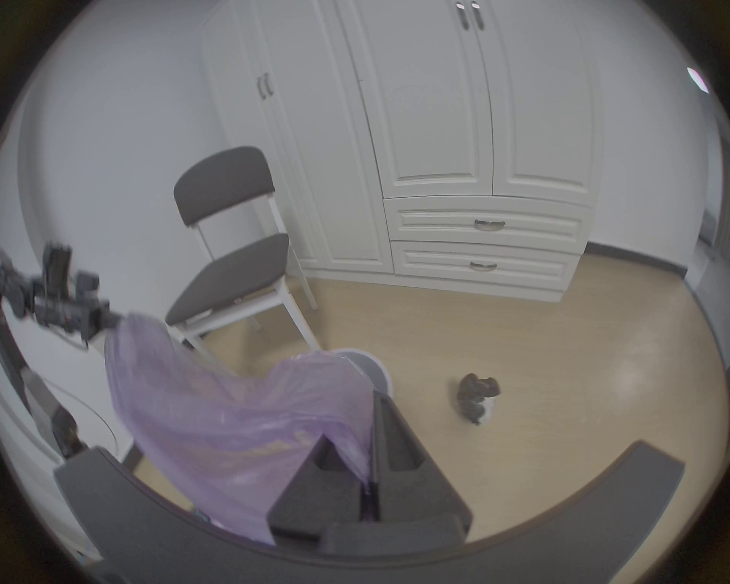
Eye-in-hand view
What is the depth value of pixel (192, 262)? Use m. 0.903 meters
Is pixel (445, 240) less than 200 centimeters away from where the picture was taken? Yes
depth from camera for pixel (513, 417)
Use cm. 42.9 centimeters
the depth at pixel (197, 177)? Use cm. 50.5 centimeters
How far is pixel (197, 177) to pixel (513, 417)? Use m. 1.287 meters
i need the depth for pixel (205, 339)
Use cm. 98.3 centimeters
